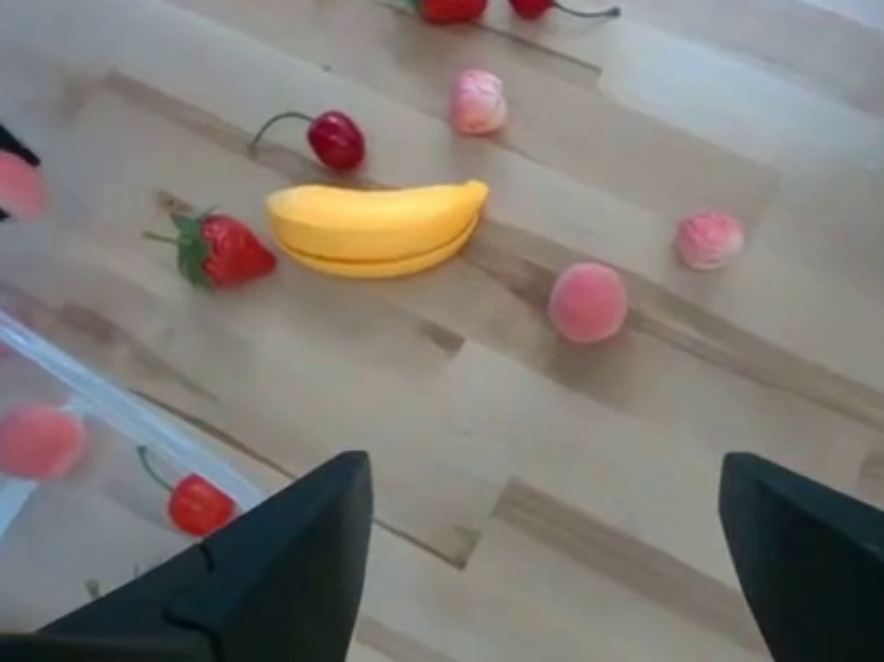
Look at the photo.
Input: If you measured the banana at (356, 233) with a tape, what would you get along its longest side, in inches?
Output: I make the banana at (356, 233) about 3.3 inches.
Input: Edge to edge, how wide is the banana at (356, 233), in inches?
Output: Best guess: 1.4 inches.
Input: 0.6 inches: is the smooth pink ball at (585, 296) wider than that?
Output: Yes
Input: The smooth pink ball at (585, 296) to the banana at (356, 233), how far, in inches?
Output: I'd say 3.8 inches.
